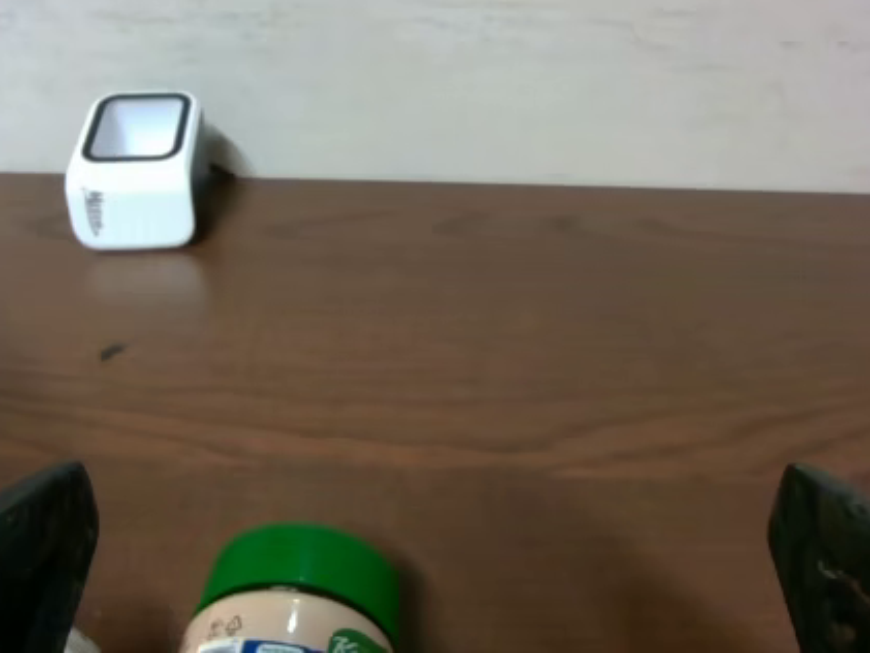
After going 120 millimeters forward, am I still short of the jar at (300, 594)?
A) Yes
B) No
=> B
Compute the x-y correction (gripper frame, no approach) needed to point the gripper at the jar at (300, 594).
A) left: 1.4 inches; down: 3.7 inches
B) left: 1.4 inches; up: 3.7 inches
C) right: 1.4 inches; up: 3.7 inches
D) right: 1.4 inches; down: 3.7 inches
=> A
